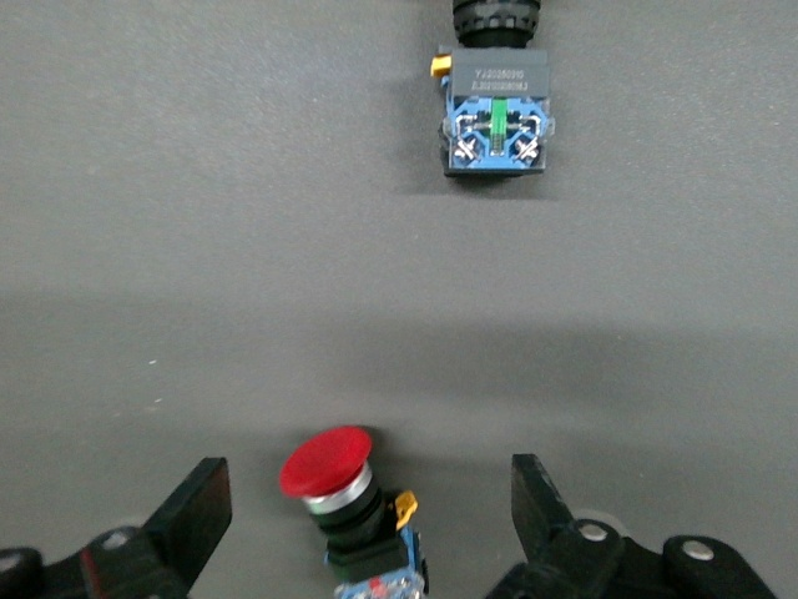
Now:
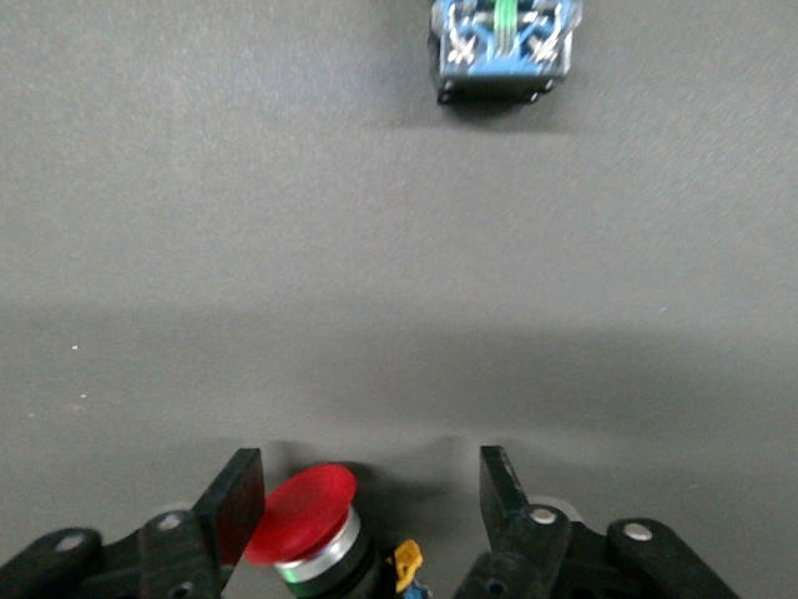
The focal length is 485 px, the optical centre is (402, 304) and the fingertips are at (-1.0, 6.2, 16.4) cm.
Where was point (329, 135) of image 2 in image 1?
[355, 198]
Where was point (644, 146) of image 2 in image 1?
[608, 209]
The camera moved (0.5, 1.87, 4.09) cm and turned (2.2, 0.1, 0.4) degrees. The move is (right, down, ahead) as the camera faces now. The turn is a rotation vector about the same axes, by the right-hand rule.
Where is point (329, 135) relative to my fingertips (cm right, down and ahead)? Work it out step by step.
Match in image 1: (355, 198)
Lens distortion: small
Without the rotation = (355, 198) rotated by (-2.2, -0.1, -0.4) degrees = (354, 218)
Shift in y = 218 − 135 = 83 px
Pixels from centre = 218 − 304 = -86 px
Depth = (focal length × move down − pixels from centre × move ahead) / shift = (485 × 1.87 − (-86) × 4.09) / 83 = (906.95 − (-351.74)) / 83 = 1258.69 / 83 = 15.2 cm
Right of the camera = (x − centre x) × depth / focal length = (329 − 402) × 15.2 / 485 = -2.3 cm
Down from the camera = (y − centre y) × depth / focal length = (135 − 304) × 15.2 / 485 = -5.3 cm
From the fingertips = (right, down, depth) − fingertips = (-2.3, -5.3, 15.2) − (-1.0, 6.2, 16.4) = (-1.3, -11.5, -1.2) cm
Between the fingers? no
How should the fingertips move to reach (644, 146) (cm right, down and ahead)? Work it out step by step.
Match in image 1: (608, 209)
Lens distortion: small
Without the rotation = (608, 209) rotated by (-2.2, -0.1, -0.4) degrees = (605, 227)
Shift in y = 227 − 146 = 81 px
Pixels from centre = 227 − 304 = -77 px
Depth = (focal length × move down − pixels from centre × move ahead) / shift = (485 × 1.87 − (-77) × 4.09) / 81 = (906.95 − (-314.93)) / 81 = 1221.88 / 81 = 15.1 cm
Right of the camera = (x − centre x) × depth / focal length = (644 − 402) × 15.1 / 485 = 7.5 cm
Down from the camera = (y − centre y) × depth / focal length = (146 − 304) × 15.1 / 485 = -4.9 cm
From the fingertips = (right, down, depth) − fingertips = (7.5, -4.9, 15.1) − (-1.0, 6.2, 16.4) = (8.5, -11.1, -1.3) cm
Between the fingers? no
